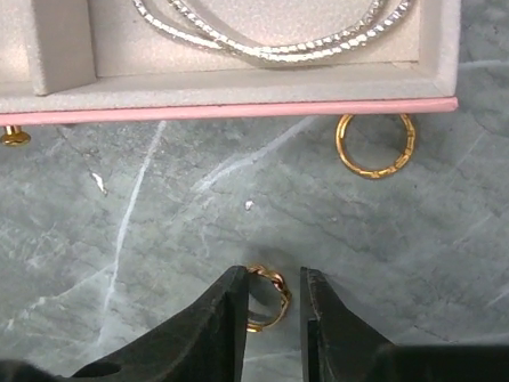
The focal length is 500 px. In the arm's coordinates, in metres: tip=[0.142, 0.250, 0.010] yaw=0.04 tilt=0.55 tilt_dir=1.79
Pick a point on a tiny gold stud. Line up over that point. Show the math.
Tiny gold stud: at (13, 137)
Spot straight below the gripper: (274, 277)
Error right in the picture ≈ -0.064 m
Error up in the picture ≈ 0.046 m
Picture right, in the arm's axes = (cos(yaw), sin(yaw)) = (cos(0.04), sin(0.04)) = (0.999, 0.040)
Picture up, in the arm's axes = (-sin(yaw), cos(yaw)) = (-0.040, 0.999)
Move = error right × picture right + error up × picture up = -0.064 × (0.999, 0.040) + 0.046 × (-0.040, 0.999) = (-0.066, 0.043) m
Goal = tip + move = (0.142, 0.250) + (-0.066, 0.043) = (0.076, 0.293) m
Distance to move = √((-0.066)² + 0.043²) = 0.079 m
Already lined up (within 0.02 m)? 0.079 ≥ 0.02, so no
